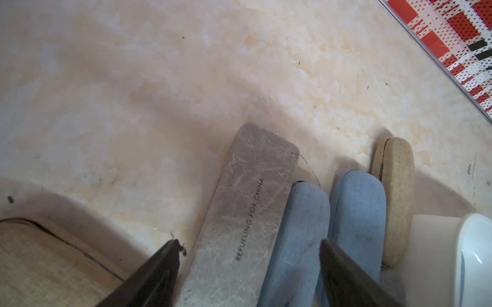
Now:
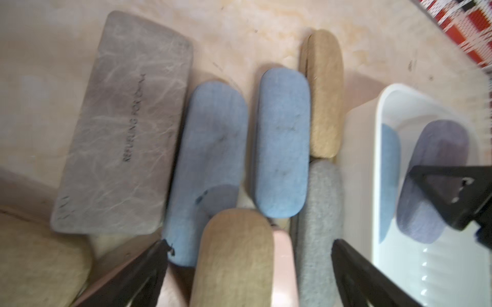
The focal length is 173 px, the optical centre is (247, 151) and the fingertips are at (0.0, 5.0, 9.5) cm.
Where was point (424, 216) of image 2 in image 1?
out of view
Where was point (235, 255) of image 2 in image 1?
out of view
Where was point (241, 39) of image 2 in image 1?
[325, 135]
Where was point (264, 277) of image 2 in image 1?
out of view
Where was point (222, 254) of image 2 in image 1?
out of view
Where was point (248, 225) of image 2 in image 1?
out of view
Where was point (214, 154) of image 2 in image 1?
[304, 259]
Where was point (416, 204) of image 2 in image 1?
out of view
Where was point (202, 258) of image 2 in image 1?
out of view
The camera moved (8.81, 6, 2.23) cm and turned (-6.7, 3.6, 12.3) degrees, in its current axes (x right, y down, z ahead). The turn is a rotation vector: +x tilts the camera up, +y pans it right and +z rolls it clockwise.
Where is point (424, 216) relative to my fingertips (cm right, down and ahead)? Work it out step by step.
In image 1: out of view, so can't triangulate
Estimated depth: about 22.5 cm
Right of the camera: about 23.2 cm
Down from the camera: about 7.9 cm
From the fingertips = (right, down, depth) - fingertips = (23.2, 7.9, 22.5) - (0.0, 5.0, 9.5) = (23.2, 2.9, 13.0) cm
Between the fingers? no
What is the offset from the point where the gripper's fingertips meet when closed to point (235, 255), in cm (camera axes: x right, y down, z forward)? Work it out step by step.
In image 1: out of view, so can't triangulate
Estimated depth: about 12.1 cm
Right of the camera: about -0.8 cm
Down from the camera: about 6.8 cm
From the fingertips = (right, down, depth) - fingertips = (-0.8, 6.8, 12.1) - (0.0, 5.0, 9.5) = (-0.8, 1.8, 2.6) cm
Between the fingers? no
